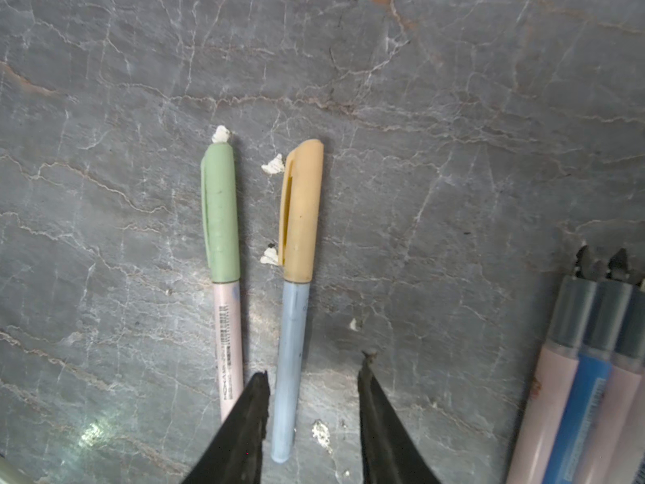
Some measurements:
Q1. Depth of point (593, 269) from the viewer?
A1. 124 mm.

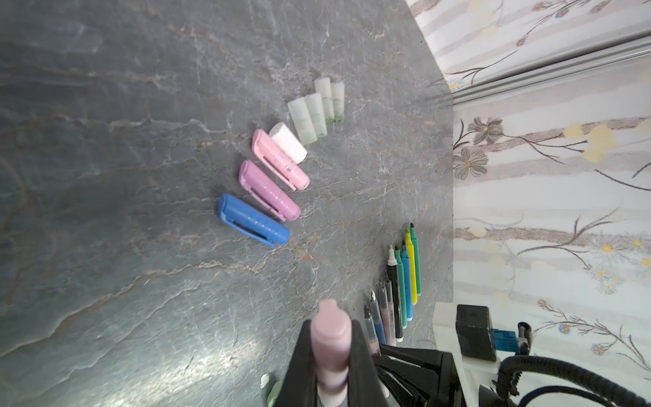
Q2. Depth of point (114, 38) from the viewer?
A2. 113 mm.

